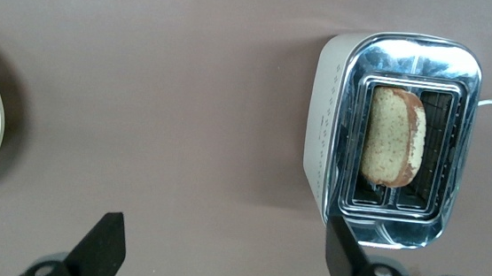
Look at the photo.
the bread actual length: 10.2 cm.
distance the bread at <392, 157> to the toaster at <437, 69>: 10.7 cm.
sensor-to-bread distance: 35.0 cm.
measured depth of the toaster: 36.2 cm.
